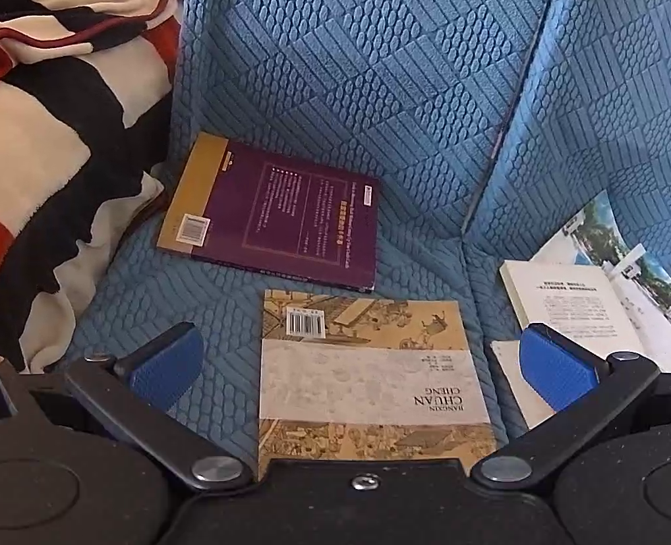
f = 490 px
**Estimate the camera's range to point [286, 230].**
49.1 centimeters

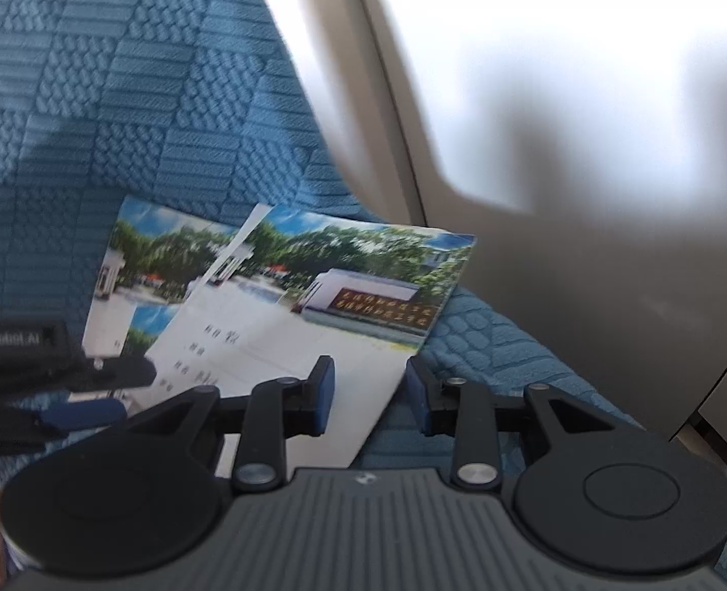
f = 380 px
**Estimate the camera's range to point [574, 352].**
29.5 centimeters

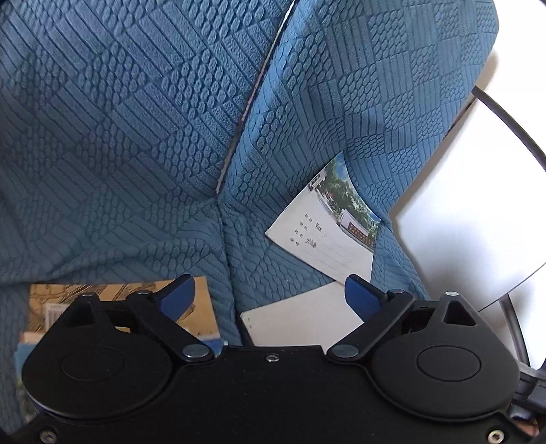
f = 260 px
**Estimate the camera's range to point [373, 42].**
22.4 centimeters

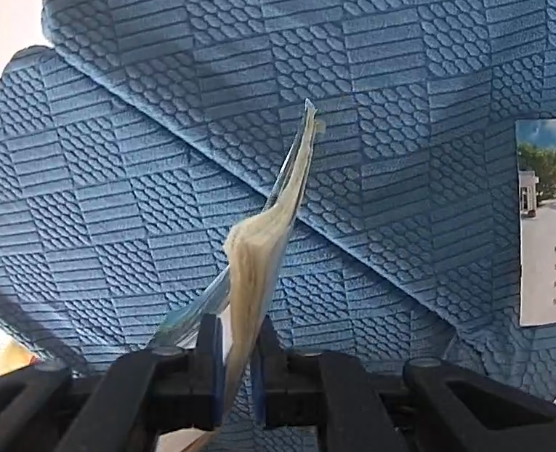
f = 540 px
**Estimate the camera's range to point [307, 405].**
9.4 centimeters

